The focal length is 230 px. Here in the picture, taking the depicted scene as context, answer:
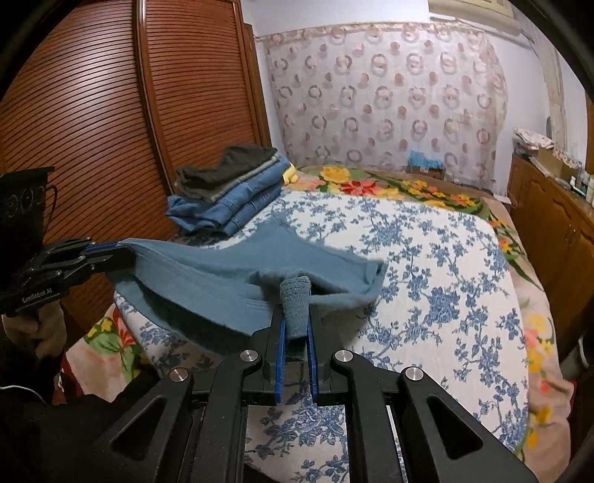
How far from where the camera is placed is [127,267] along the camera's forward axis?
0.497ft

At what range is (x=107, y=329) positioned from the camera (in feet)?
1.85

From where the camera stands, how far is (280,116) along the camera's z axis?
207.8cm

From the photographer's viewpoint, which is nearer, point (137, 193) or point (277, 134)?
point (137, 193)

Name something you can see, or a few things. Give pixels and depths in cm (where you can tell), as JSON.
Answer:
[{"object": "pants", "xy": [208, 275], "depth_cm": 15.6}, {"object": "wooden wardrobe", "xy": [92, 122]}]

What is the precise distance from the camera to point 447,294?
0.26 meters

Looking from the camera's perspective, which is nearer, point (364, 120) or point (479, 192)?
point (479, 192)

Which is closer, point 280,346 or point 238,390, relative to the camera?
point 238,390

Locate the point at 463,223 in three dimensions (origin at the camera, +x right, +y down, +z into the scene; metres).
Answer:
(0.343, -0.059, 0.374)

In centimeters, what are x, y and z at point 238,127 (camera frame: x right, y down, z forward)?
(-32.8, -72.7, 116.4)

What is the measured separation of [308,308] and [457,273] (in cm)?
29.1

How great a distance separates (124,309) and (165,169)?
2.468 feet

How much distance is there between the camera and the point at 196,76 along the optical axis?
2.619 ft

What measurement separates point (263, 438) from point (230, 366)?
155mm

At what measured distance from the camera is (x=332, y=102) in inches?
70.06

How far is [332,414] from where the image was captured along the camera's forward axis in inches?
6.74

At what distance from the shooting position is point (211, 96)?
0.93 meters

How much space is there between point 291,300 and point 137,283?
134 millimetres
